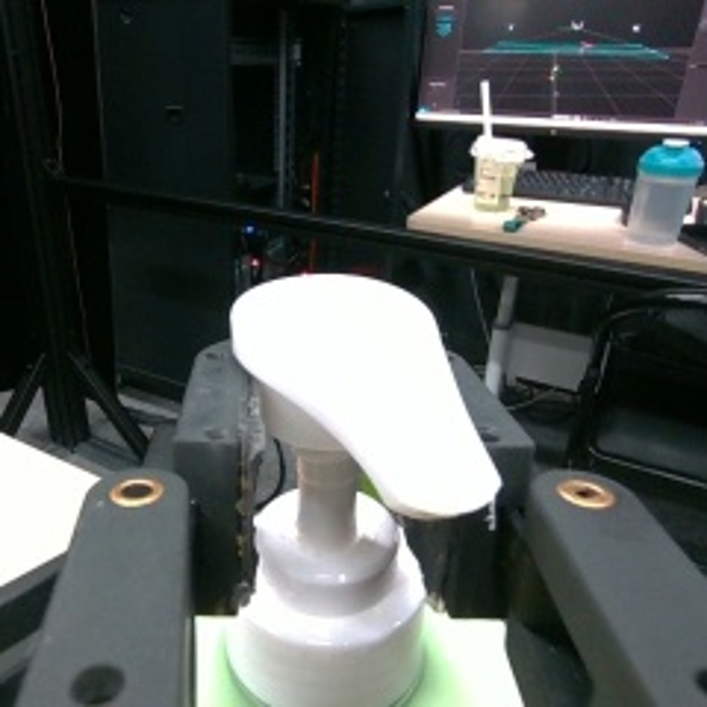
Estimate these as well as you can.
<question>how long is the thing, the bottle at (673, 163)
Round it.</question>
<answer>16 cm.</answer>
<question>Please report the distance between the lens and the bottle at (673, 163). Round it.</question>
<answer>95 cm.</answer>
